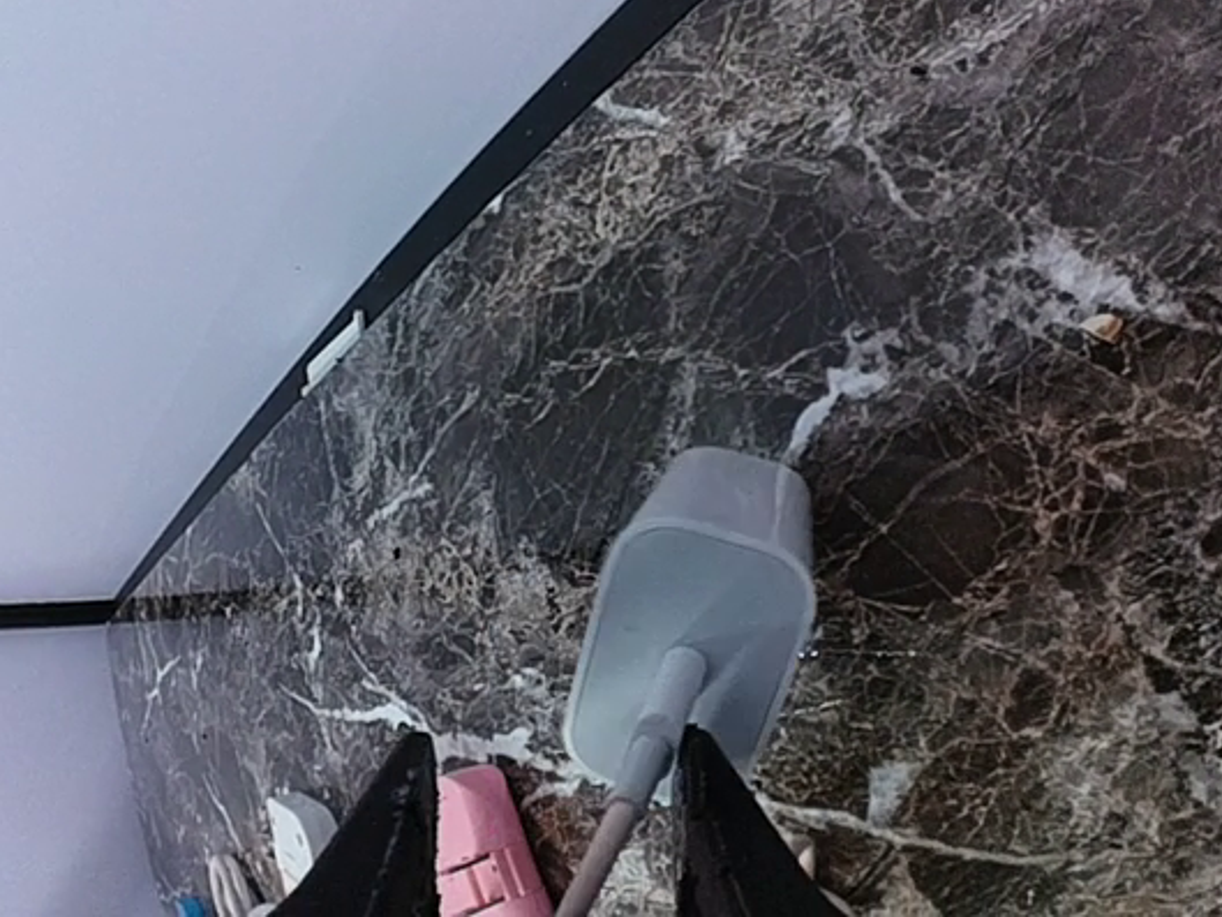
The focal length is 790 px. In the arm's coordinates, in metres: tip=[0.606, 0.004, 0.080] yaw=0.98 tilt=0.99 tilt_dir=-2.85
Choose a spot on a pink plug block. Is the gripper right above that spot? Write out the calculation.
Pink plug block: pixel (488, 871)
Going straight down, the gripper lands at: (815, 669)
Offset right in the image ≈ -0.087 m
Offset up in the image ≈ -0.073 m
Image right, in the arm's axes = (cos(yaw), sin(yaw)) = (cos(0.98), sin(0.98)) = (0.557, 0.830)
Image up, in the arm's axes = (-sin(yaw), cos(yaw)) = (-0.830, 0.557)
Move = offset right × image right + offset up × image up = -0.087 × (0.557, 0.830) + (-0.073) × (-0.830, 0.557) = (0.012, -0.113) m
New position = tip + move = (0.606, 0.004) + (0.012, -0.113) = (0.618, -0.109) m
Distance to move = √(0.012² + (-0.113)²) = 0.114 m
Lined up (within 0.02 m)? 0.114 ≥ 0.02, so no
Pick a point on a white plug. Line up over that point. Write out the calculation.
White plug: pixel (303, 825)
Going straight down, the gripper lands at: (815, 669)
Offset right in the image ≈ -0.230 m
Offset up in the image ≈ -0.120 m
Image right, in the arm's axes = (cos(yaw), sin(yaw)) = (cos(0.98), sin(0.98)) = (0.557, 0.830)
Image up, in the arm's axes = (-sin(yaw), cos(yaw)) = (-0.830, 0.557)
Move = offset right × image right + offset up × image up = -0.230 × (0.557, 0.830) + (-0.120) × (-0.830, 0.557) = (-0.029, -0.258) m
New position = tip + move = (0.606, 0.004) + (-0.029, -0.258) = (0.577, -0.254) m
Distance to move = √((-0.029)² + (-0.258)²) = 0.260 m
Lined up before the move (within 0.02 m)? 0.260 ≥ 0.02, so no
